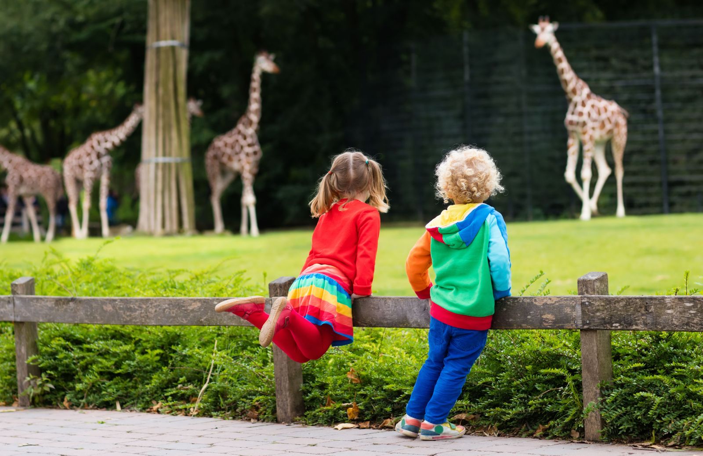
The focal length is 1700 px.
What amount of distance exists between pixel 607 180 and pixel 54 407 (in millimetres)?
30016

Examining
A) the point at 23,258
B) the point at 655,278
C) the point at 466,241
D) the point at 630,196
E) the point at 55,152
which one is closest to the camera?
the point at 466,241

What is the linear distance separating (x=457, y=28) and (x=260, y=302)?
43.3m

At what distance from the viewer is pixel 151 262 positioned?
27500 mm

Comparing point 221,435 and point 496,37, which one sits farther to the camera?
point 496,37

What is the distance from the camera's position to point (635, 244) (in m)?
24.9

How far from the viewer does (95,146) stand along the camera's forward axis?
41.7 meters

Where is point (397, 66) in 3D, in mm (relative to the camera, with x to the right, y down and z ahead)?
(1238, -4313, 45469)

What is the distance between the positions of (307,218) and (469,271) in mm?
41993

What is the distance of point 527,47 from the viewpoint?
141 feet

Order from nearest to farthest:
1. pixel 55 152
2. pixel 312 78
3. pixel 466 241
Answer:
pixel 466 241
pixel 312 78
pixel 55 152

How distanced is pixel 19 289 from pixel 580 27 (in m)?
28.0

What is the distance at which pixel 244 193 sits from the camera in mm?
39781

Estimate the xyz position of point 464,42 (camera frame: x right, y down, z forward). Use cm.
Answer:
(273, -446, 4100)

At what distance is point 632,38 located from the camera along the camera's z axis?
1640 inches

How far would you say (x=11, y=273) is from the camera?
1681cm

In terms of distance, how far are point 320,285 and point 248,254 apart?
1854cm

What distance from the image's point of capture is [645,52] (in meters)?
41.2

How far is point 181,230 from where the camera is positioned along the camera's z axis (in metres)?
38.5

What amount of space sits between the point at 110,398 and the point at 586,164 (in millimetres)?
24018

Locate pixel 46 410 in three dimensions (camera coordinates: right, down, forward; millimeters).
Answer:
(-2232, 1341, 12469)

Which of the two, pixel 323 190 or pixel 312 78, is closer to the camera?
pixel 323 190

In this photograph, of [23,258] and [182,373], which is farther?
[23,258]
